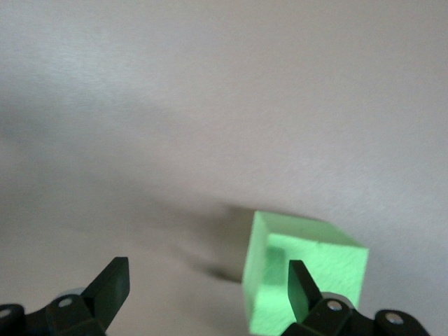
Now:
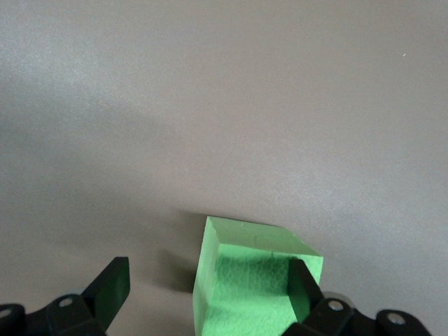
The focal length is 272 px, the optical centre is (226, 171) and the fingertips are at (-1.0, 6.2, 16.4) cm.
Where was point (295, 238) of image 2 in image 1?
[340, 231]
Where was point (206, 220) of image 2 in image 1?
[254, 213]
